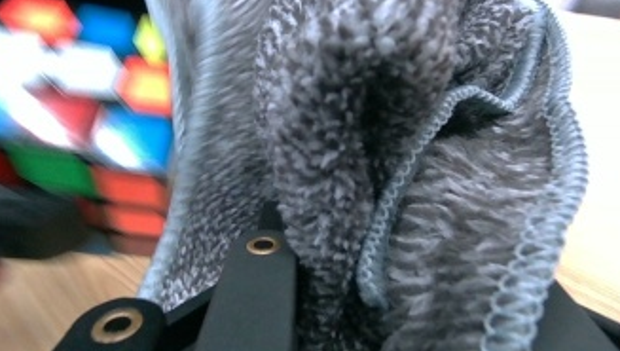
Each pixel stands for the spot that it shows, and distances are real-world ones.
The direct distance between the spot at pixel (203, 245) and the spot at pixel (419, 145) works out to 5 cm.
Looking through the camera, the spot at pixel (203, 245) is about 10 cm away.
In the real scene, the spot at pixel (520, 188) and the spot at pixel (419, 264) are separated by 2 cm, point to point.
